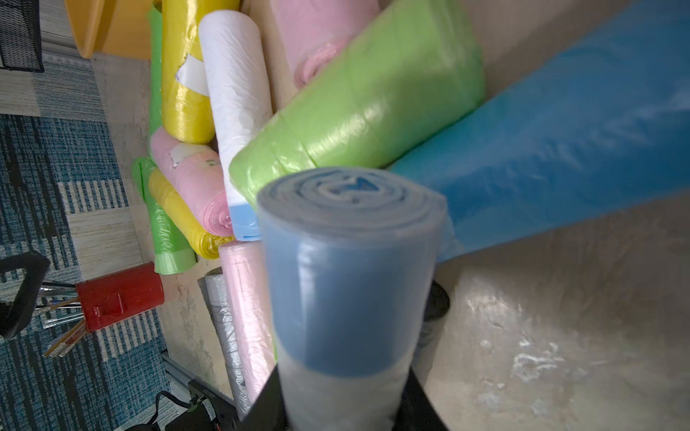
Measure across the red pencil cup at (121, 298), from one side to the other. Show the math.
Actual size ≈ 8.5 cm
Edges: (114, 273), (127, 317)
Size in the image = √((127 - 114)² + (317 - 273)²) = 46 px
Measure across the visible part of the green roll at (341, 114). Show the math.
Actual size ≈ 13.8 cm
Edges: (233, 183), (471, 32)
Size in the image = √((471 - 233)² + (183 - 32)²) = 282 px
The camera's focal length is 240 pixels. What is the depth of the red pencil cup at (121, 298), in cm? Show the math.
Depth = focal length · actual size / size in the image = 240 · 8.5 / 46 = 44.3 cm
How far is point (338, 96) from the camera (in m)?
0.104
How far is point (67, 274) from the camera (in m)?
0.534
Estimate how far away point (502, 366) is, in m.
0.123
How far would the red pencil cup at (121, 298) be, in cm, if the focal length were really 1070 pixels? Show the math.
Depth = focal length · actual size / size in the image = 1070 · 8.5 / 46 = 197.7 cm
